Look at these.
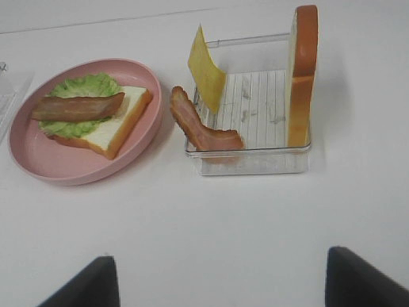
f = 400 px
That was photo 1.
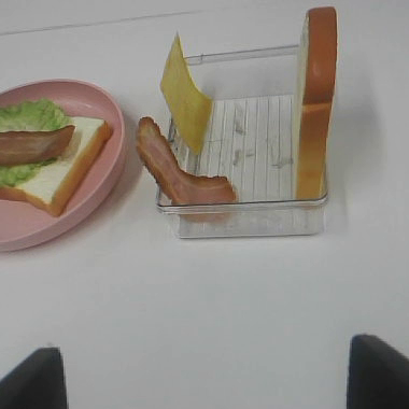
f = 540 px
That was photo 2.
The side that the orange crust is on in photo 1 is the left.
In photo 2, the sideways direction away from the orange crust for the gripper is right.
